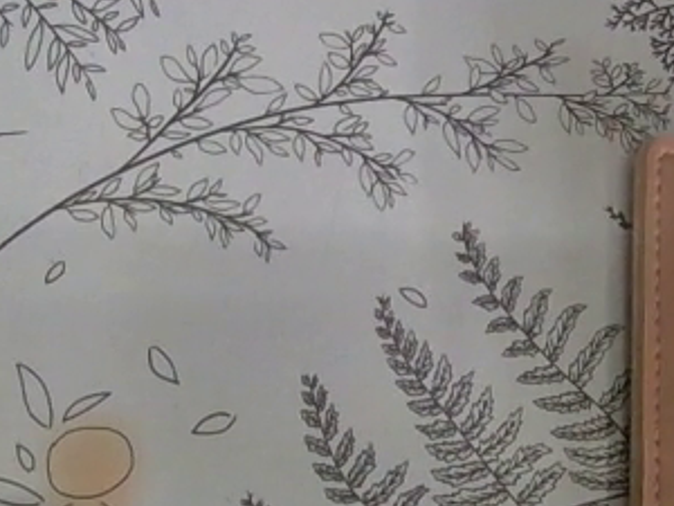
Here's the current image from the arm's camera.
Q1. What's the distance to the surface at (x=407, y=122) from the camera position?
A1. 6 in

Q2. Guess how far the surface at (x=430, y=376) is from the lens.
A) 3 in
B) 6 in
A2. B

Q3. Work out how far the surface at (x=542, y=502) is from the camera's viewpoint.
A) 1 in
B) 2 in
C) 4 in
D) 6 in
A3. D

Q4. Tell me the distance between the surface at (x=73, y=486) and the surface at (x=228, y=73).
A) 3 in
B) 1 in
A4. A

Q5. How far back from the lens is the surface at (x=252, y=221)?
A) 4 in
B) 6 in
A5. B

